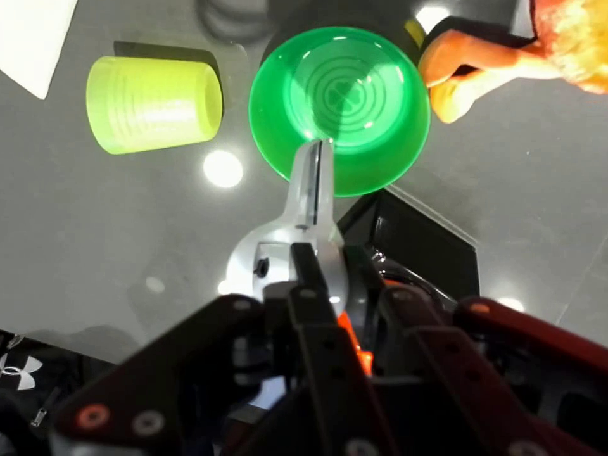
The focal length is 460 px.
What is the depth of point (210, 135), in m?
0.35
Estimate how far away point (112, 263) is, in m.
0.56
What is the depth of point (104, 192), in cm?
49.6
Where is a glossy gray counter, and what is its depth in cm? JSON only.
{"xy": [51, 240], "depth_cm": 57.9}
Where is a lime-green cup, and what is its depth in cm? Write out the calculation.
Position in the image: (156, 105)
Edges: (87, 105), (221, 105)
Apparent size = 221 - 87 = 134 px
Actual size ≈ 9.9 cm
Depth = focal length × actual size / apparent size = 460 × 9.9 / 134 = 34.0 cm
